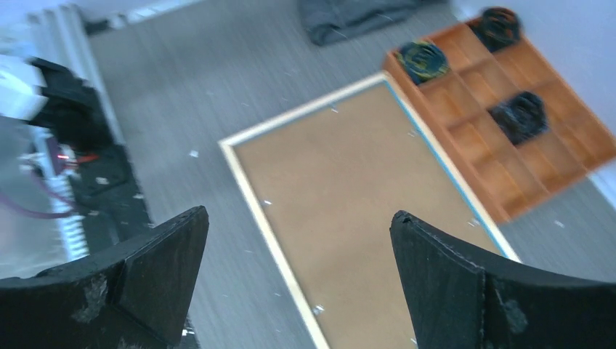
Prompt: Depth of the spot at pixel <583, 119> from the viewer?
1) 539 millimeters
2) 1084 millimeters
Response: 1) 539 millimeters

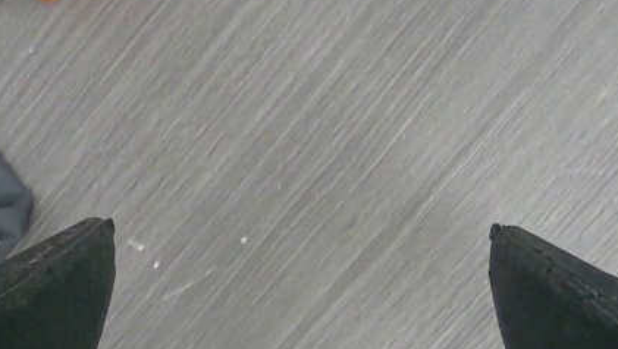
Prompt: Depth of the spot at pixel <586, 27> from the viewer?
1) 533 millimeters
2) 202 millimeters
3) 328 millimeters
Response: 3) 328 millimeters

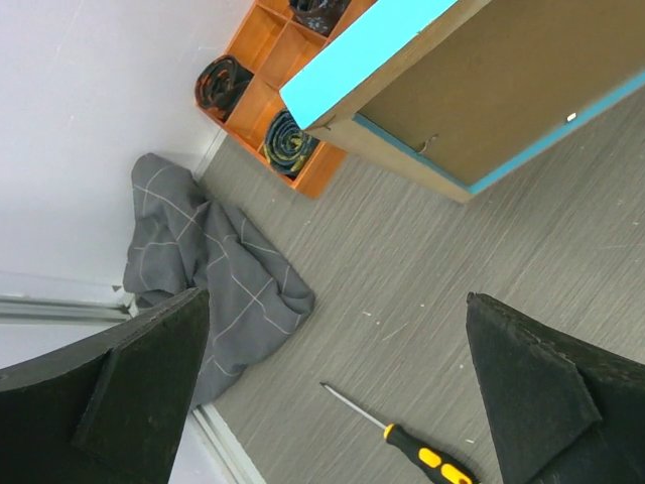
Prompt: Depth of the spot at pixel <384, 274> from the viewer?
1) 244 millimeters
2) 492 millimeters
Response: 2) 492 millimeters

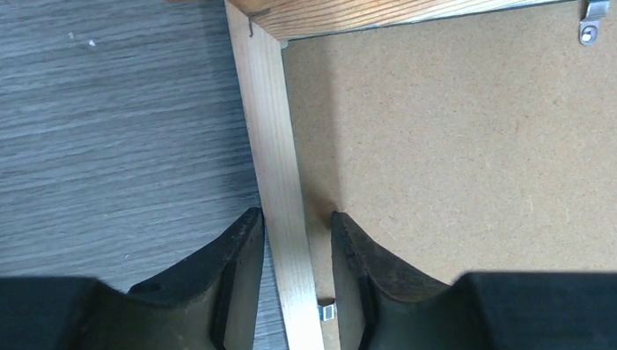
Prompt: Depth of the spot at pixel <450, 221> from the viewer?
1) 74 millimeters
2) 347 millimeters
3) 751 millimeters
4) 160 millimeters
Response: 4) 160 millimeters

